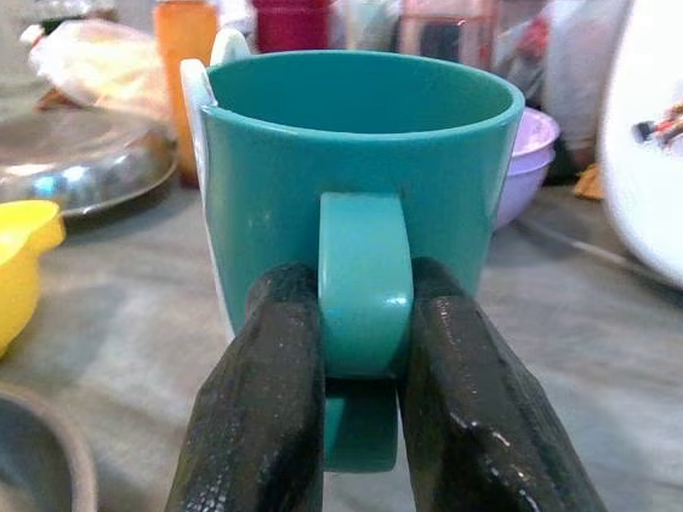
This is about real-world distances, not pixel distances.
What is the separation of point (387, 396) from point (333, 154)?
0.045 meters

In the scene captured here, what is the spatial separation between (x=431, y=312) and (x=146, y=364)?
0.205 meters

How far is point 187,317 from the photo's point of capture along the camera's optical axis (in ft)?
0.899

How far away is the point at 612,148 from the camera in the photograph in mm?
292

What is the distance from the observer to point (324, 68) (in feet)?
0.550

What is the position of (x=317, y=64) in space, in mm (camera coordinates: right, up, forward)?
(-8, 65, 166)

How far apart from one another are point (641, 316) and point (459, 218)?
0.218 meters

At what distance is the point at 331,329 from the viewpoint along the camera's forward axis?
73 millimetres

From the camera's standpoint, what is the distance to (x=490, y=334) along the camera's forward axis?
0.068 metres

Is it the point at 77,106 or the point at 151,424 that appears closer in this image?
the point at 151,424

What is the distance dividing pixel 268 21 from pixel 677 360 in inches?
21.48

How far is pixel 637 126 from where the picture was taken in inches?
11.41

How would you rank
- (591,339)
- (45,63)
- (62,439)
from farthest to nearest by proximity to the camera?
(45,63) → (591,339) → (62,439)

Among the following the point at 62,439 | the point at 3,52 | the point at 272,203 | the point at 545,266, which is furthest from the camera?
the point at 3,52

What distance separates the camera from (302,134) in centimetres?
9.1

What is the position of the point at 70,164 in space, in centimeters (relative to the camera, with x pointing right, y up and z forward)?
(-20.3, 6.9, 36.1)

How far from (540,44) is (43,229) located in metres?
0.454

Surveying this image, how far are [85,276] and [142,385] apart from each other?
5.02 inches

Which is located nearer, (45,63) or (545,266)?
(545,266)

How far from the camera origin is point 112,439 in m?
0.195

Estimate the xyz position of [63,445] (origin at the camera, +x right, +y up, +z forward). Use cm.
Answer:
(-9.0, -6.1, 15.5)

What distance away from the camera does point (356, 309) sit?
72mm

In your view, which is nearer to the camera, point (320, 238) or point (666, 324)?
point (320, 238)
